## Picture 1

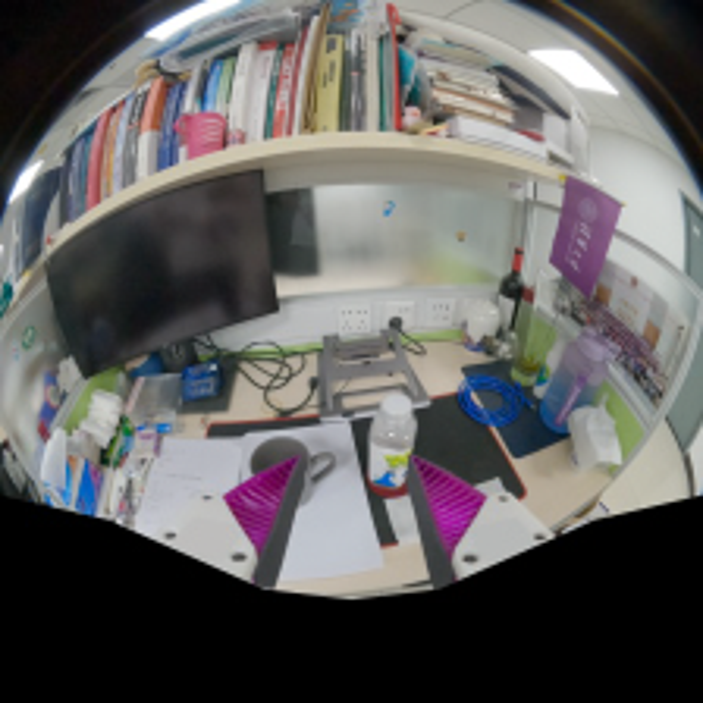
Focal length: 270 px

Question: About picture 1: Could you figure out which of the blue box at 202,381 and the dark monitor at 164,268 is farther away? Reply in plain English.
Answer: Farther: the blue box

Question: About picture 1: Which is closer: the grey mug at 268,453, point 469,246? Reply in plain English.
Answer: The grey mug at 268,453, by the look of it.

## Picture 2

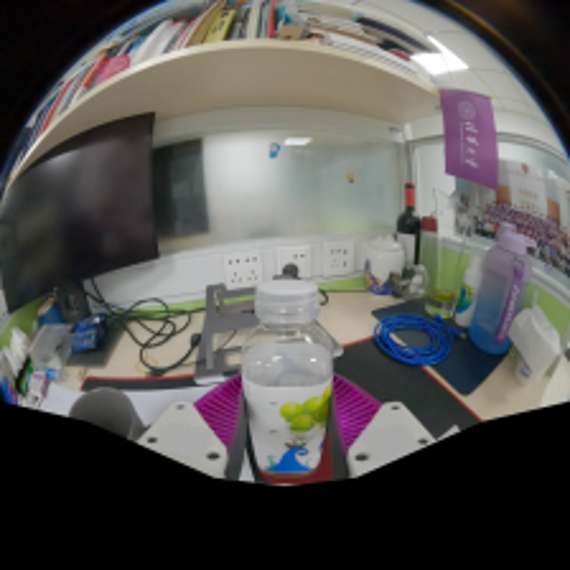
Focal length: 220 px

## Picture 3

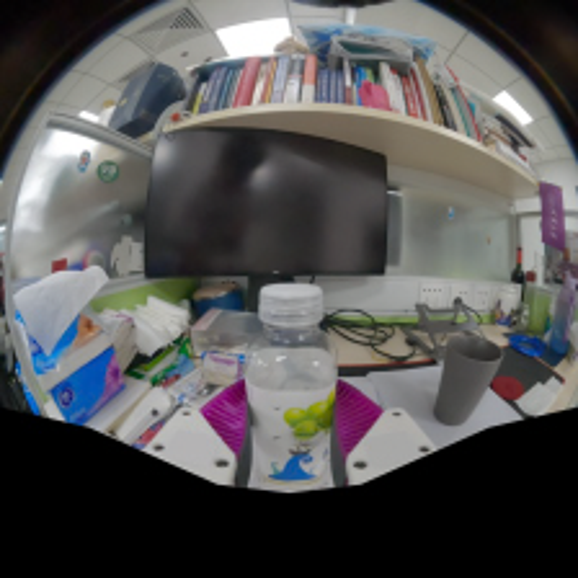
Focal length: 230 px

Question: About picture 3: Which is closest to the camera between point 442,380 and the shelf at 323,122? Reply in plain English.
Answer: Closer: point 442,380

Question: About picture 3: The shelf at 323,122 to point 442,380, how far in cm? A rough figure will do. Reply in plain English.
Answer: Roughly 49 centimetres in a straight line.

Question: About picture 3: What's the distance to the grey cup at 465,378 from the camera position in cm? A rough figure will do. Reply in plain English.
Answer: The camera is 17 centimetres from the grey cup at 465,378.

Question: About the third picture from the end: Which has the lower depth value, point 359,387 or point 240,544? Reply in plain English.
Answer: The closer one is point 240,544.

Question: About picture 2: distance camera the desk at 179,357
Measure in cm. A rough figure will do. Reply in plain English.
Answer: It's roughly 34 centimetres from the lens.

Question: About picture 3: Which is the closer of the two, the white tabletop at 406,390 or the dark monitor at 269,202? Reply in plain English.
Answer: It looks like the white tabletop is nearer.

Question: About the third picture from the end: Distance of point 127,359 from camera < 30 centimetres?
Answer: No

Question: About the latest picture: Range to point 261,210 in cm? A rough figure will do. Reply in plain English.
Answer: 44 centimetres, roughly.

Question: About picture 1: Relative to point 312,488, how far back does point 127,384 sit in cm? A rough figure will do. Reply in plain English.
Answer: Something like 17 centimetres.

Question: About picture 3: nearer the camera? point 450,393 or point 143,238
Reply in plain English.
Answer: Point 450,393 is closest.

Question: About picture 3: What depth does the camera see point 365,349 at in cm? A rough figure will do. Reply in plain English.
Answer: 46 centimetres, roughly.

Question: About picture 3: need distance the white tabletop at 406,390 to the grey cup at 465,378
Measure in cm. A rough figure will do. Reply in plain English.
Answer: About 13 centimetres.

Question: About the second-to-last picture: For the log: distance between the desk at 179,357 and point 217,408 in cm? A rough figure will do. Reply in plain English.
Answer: About 30 centimetres apart.

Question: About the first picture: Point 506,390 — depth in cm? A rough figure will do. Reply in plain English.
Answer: 56 centimetres, roughly.

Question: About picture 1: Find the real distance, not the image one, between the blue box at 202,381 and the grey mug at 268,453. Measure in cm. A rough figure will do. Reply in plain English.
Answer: I get 31 centimetres.

